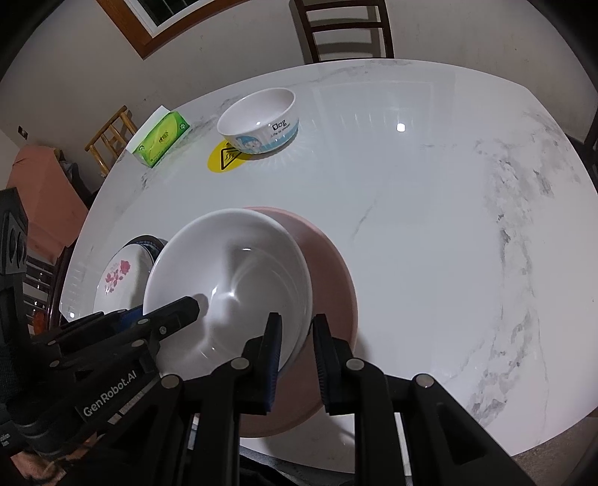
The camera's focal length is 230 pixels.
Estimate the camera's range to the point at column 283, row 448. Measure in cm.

15.7 centimetres

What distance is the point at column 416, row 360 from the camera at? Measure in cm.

15.7 centimetres

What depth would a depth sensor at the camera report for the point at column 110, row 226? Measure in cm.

39.5 centimetres

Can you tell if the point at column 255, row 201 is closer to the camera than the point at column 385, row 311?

No

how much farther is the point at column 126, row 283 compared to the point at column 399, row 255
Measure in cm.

7.7 centimetres

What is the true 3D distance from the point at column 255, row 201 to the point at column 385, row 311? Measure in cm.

19.0 centimetres

